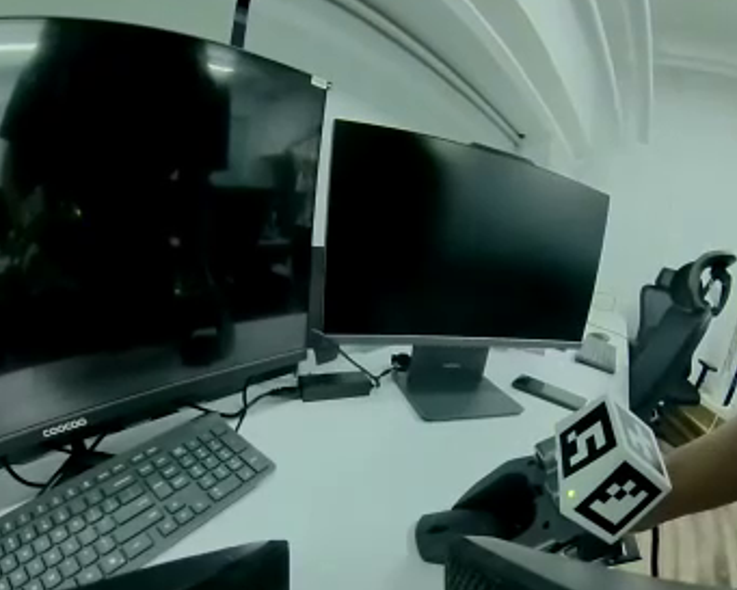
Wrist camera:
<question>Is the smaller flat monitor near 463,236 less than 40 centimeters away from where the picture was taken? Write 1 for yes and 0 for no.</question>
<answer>0</answer>
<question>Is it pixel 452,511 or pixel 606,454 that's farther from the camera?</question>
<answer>pixel 452,511</answer>
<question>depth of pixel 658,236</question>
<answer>217.4 centimeters</answer>
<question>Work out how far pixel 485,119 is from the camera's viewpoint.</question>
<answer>158.9 centimeters</answer>
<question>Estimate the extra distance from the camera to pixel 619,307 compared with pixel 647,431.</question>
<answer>209.7 centimeters</answer>
